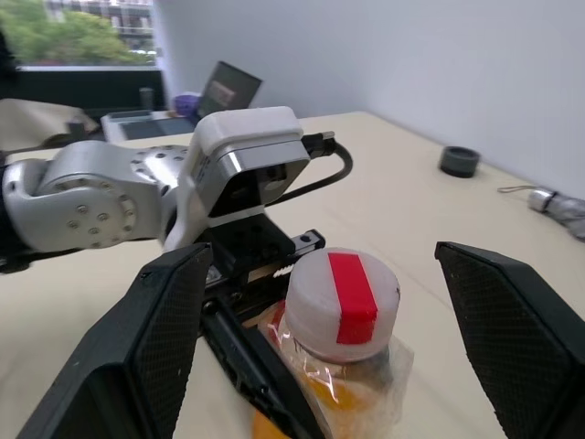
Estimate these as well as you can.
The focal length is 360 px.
(1) how wide would u say the cap is
A. 3.6 cm
B. 5.2 cm
C. 2.5 cm
D. 7.5 cm
Solution: A
(2) How far off is the cap from whoever took this picture?
A. 11.3 cm
B. 26.3 cm
C. 17.2 cm
Solution: A
